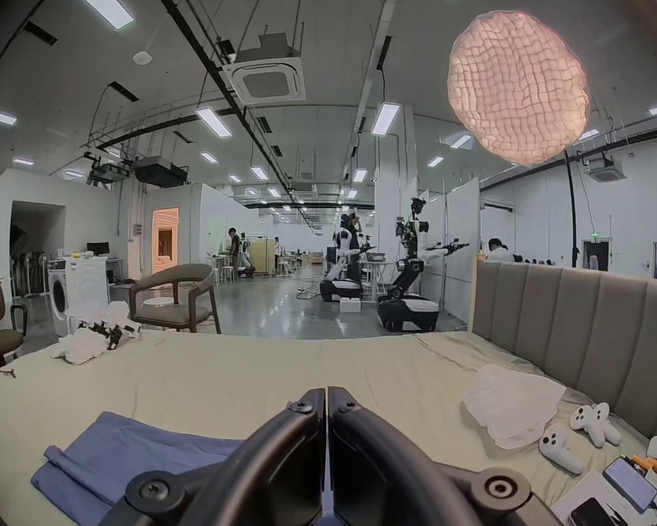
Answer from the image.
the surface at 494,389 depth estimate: 0.42 m
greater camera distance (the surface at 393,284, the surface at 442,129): The surface at 442,129
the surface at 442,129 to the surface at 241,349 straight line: 7.85 m
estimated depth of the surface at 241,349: 0.86 m
